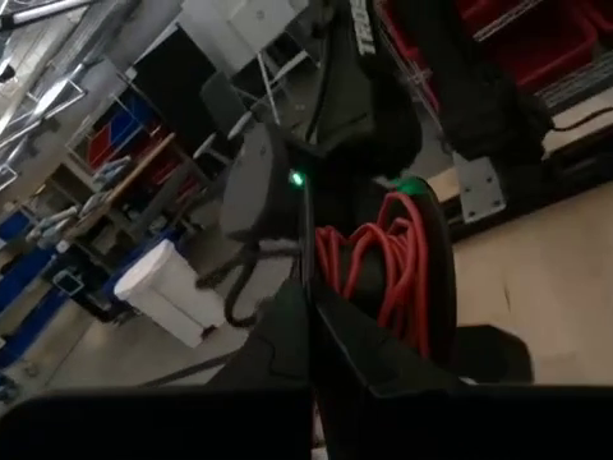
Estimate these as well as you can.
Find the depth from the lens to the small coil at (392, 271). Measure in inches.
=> It's 4.9 inches away.
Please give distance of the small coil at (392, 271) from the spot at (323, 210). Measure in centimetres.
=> Close to 14.0 centimetres.
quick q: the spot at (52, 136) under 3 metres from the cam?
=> no
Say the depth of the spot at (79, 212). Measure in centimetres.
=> 332.1 centimetres.
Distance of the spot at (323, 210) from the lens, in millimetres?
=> 261 millimetres or so.
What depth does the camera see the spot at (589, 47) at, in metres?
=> Its depth is about 1.521 metres.
